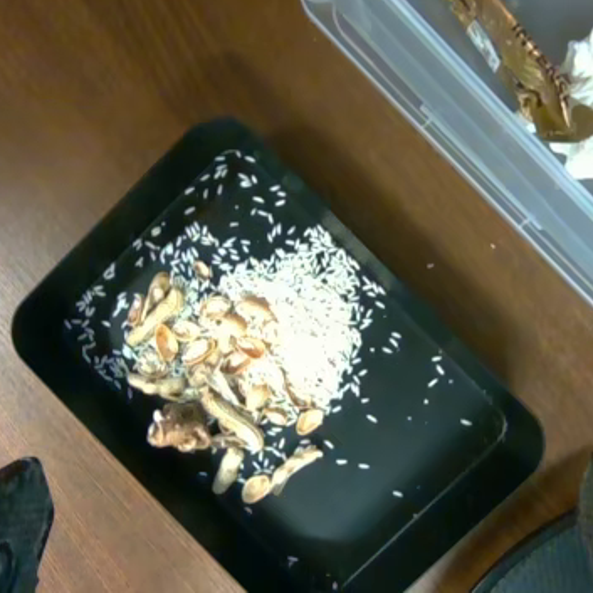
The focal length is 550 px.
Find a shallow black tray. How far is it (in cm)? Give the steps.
Location: (338, 535)
Opposite edges: (106, 215), (441, 555)
Size in the image = sqrt((441 - 106)^2 + (555 - 215)^2) = 477 px
Actual size ≈ 27.2 cm
Distance from the camera = focal length * actual size / size in the image = 550 * 27.2 / 477 = 31.4 cm
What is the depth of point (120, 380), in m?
0.35
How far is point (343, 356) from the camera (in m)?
0.34
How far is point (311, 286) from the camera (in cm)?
34.0
